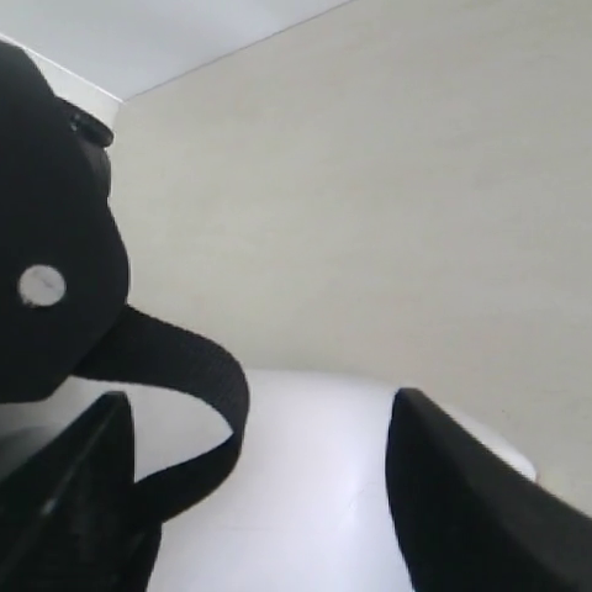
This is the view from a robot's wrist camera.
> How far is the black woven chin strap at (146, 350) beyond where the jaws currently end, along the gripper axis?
14 millimetres
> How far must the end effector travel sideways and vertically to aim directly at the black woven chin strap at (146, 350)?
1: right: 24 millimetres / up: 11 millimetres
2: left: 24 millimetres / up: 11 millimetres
2: left: 24 millimetres / up: 11 millimetres
